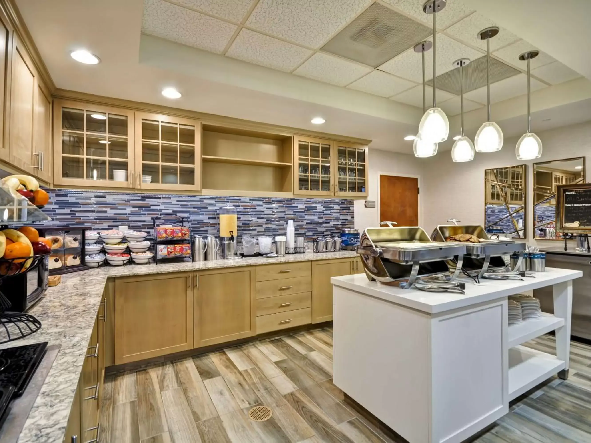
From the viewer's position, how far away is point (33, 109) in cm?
192

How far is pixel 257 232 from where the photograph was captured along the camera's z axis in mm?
3749

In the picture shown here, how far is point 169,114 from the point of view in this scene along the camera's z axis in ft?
9.54

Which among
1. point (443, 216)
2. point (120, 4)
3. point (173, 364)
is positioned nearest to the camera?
point (120, 4)

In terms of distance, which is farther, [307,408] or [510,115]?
[510,115]

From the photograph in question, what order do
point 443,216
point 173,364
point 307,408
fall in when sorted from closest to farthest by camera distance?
point 307,408
point 173,364
point 443,216

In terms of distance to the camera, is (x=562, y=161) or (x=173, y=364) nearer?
(x=173, y=364)

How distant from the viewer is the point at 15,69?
1582 mm

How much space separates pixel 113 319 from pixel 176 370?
0.68 meters

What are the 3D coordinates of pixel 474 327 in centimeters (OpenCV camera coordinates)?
(97, 58, 168)

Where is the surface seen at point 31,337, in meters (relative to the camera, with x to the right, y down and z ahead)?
(-1.00, 0.44, 1.12)

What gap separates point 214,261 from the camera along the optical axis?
308cm

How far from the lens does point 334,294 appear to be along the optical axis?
2.11m

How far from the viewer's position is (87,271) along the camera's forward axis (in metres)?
2.48

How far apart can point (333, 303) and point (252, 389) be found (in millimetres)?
897

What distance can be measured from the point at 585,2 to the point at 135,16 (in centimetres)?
239

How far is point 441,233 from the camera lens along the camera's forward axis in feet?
7.81

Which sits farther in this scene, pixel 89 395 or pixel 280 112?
pixel 280 112

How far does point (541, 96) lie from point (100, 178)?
435 cm

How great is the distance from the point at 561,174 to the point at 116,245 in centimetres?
494

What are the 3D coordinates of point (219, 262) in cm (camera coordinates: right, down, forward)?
(-77, 41, 304)

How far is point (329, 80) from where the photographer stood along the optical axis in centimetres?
292

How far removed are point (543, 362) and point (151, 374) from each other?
10.1 feet
